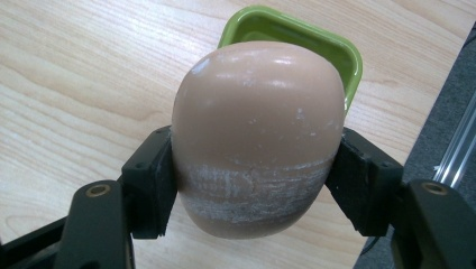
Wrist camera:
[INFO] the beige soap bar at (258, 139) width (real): 6 centimeters
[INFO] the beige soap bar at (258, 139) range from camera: 7 centimeters
